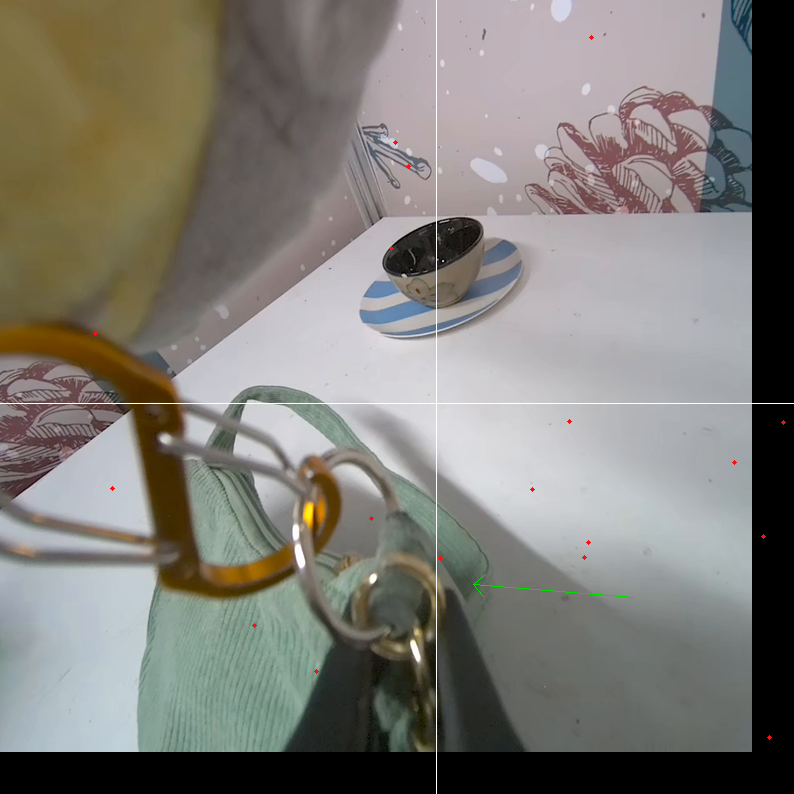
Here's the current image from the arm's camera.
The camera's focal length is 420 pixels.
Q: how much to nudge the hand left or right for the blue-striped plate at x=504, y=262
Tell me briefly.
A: From here, 11.6 centimetres to the right.
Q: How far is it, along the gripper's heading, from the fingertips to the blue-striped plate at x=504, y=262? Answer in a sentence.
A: That'd be 42.8 centimetres.
